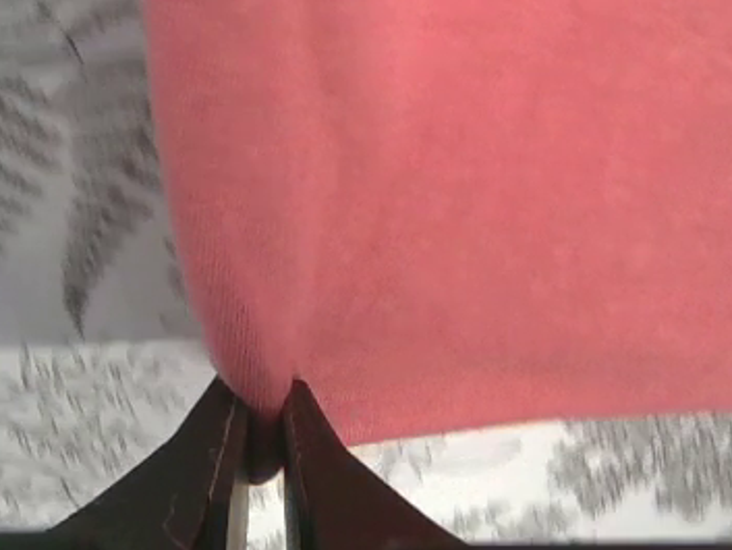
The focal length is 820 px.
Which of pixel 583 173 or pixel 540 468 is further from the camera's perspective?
pixel 540 468

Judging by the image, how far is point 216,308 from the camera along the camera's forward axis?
137 mm

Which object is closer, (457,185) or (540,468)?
(457,185)

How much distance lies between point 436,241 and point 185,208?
0.150 ft

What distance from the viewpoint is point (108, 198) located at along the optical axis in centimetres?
13.6

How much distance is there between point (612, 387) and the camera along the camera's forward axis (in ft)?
0.589

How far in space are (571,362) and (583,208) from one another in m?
0.036

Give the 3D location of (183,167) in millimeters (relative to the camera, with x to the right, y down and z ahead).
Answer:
(-29, -17, 127)

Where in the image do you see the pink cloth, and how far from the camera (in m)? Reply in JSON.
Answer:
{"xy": [533, 100], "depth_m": 0.137}

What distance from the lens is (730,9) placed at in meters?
0.132

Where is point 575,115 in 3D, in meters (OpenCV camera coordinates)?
(0.034, -0.026, 0.140)

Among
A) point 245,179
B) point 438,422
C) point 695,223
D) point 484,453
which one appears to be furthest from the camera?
point 484,453

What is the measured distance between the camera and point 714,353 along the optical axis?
0.178m

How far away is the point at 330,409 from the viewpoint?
6.58 inches

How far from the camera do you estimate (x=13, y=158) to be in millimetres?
127

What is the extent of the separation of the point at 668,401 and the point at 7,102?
0.149 meters

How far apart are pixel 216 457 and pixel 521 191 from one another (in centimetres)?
7.5

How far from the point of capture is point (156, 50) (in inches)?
4.67
